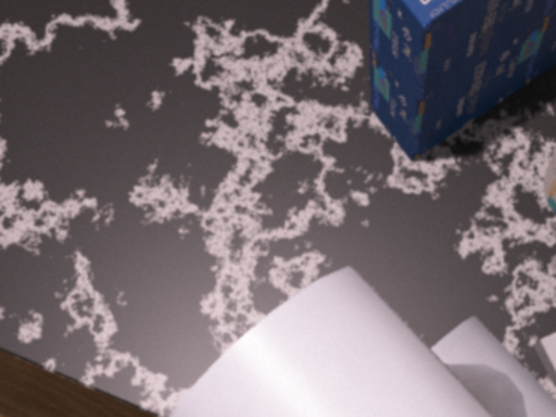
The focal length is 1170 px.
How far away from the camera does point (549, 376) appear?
35.58 inches

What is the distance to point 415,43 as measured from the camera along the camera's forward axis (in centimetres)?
76.2

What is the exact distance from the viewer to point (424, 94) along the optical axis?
83.8 cm

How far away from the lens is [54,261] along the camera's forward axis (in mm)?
965

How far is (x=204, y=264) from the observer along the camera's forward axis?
95.4 centimetres

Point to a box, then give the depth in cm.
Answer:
[489,2], 76.1 cm

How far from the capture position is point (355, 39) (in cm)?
100.2

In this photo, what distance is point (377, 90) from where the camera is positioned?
3.021 ft

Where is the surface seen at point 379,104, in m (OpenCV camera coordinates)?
(0.081, -0.083, 0.945)

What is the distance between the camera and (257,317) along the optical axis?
0.937 metres
